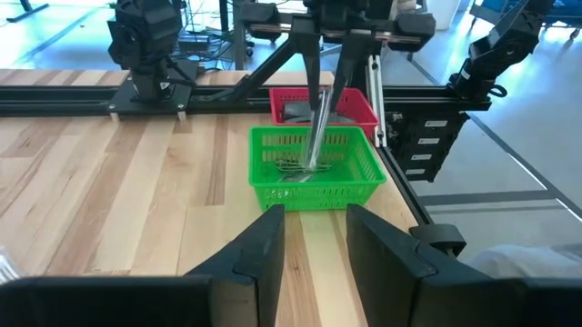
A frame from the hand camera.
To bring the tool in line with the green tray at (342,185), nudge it right.
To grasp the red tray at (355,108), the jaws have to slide right.
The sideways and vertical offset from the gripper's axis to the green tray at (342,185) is 2 inches to the right and 3 inches down.
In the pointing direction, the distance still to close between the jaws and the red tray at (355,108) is 15 inches.
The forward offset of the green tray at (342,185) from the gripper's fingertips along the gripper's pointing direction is 8 inches.
